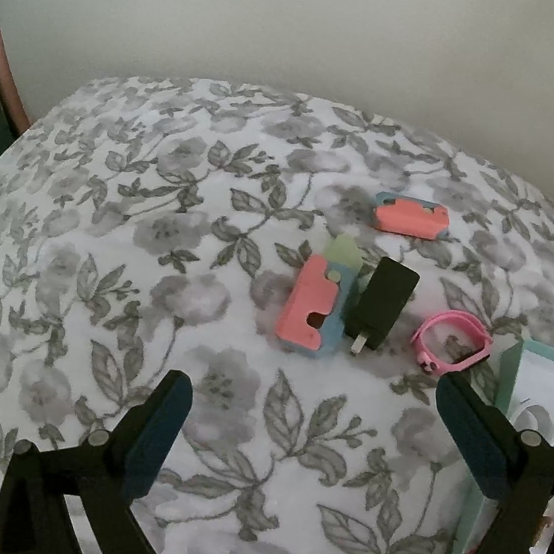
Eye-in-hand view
(1) Determine the length of the black charger. Measure in cm.
Solution: Around 6.7cm long.
(2) will need to grip the black charger, how wide is it
Measure in cm.
Solution: 3.1cm wide.
(3) What's farther from the viewpoint: the bedspread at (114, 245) or the black charger?
Solution: The bedspread, I'd say.
